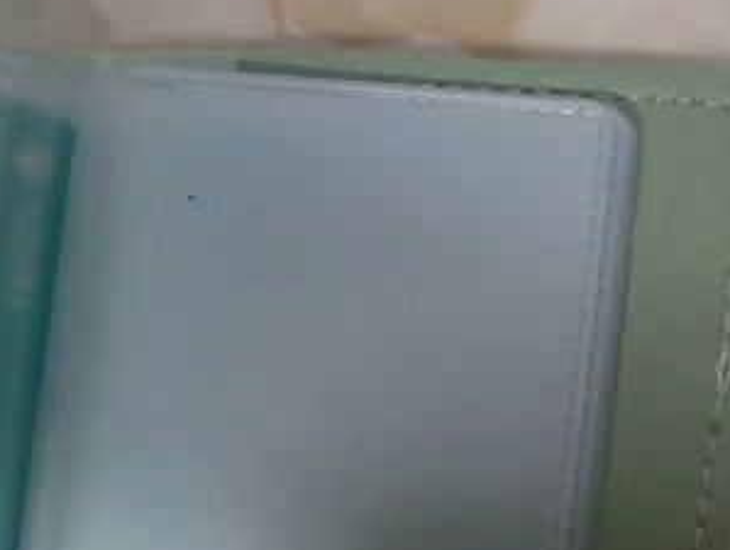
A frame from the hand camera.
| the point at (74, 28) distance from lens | 126 millimetres |
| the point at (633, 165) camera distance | 92 millimetres |
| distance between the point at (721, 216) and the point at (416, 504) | 41 millimetres |
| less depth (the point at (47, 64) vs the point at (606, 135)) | the point at (606, 135) |
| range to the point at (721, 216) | 90 millimetres |
